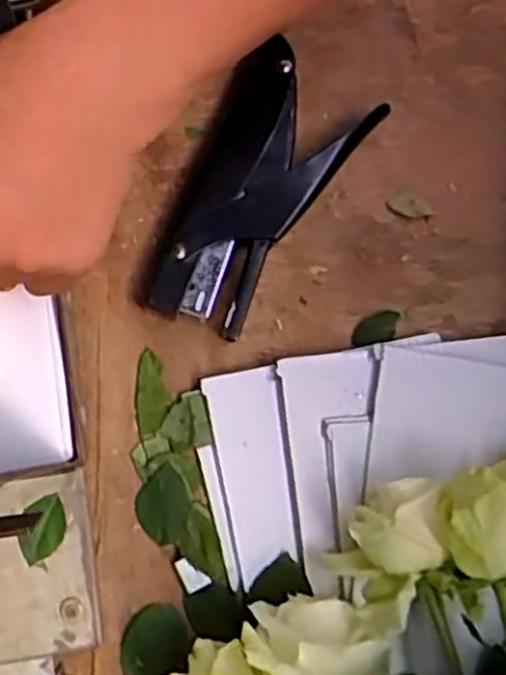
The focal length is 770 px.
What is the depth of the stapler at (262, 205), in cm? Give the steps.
Endpoints: (296, 61), (142, 303)
Real size ≈ 14.6 cm
Apparent size = √((296 − 142)² + (303 − 61)²) = 287 px
Depth = focal length × real size / apparent size = 770 × 14.6 / 287 = 39.2 cm
